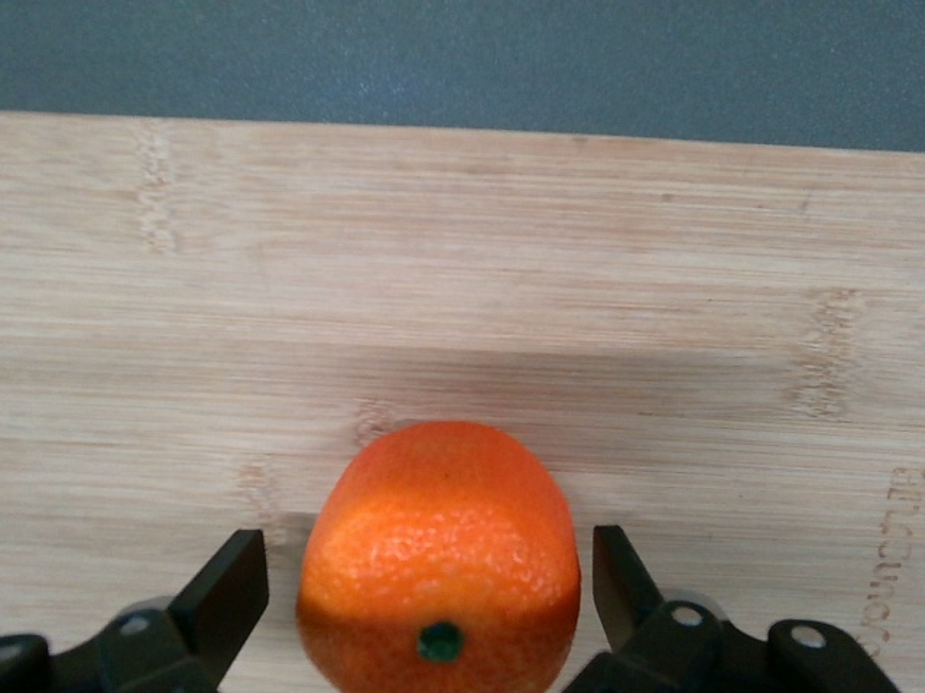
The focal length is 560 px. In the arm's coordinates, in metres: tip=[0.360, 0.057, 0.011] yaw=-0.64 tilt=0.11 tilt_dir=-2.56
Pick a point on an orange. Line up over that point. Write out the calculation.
Orange: pixel (441, 585)
Going straight down, the gripper lands at: (432, 557)
Error right in the image ≈ 0.007 m
Error up in the image ≈ 0.025 m (measured parallel to the ground, though from here the point appears below the landing spot)
Image right, in the arm's axes = (cos(yaw), sin(yaw)) = (cos(-0.64), sin(-0.64)) = (0.802, -0.597)
Image up, in the arm's axes = (-sin(yaw), cos(yaw)) = (0.597, 0.802)
Move = error right × image right + error up × image up = 0.007 × (0.802, -0.597) + 0.025 × (0.597, 0.802) = (0.021, 0.016) m
Goal = tip + move = (0.360, 0.057) + (0.021, 0.016) = (0.381, 0.073) m
Distance to move = √(0.021² + 0.016²) = 0.026 m
Lined up already (within 0.02 m)? 0.026 ≥ 0.02, so no
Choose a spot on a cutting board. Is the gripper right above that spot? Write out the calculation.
Cutting board: pixel (239, 299)
Going straight down, the gripper lands at: (432, 557)
Error right in the image ≈ -0.051 m
Error up in the image ≈ 0.078 m
Image right, in the arm's axes = (cos(yaw), sin(yaw)) = (cos(-0.64), sin(-0.64)) = (0.802, -0.597)
Image up, in the arm's axes = (-sin(yaw), cos(yaw)) = (0.597, 0.802)
Move = error right × image right + error up × image up = -0.051 × (0.802, -0.597) + 0.078 × (0.597, 0.802) = (0.006, 0.093) m
Goal = tip + move = (0.360, 0.057) + (0.006, 0.093) = (0.366, 0.150) m
Distance to move = √(0.006² + 0.093²) = 0.093 m
Lined up (within 0.02 m)? 0.093 ≥ 0.02, so no
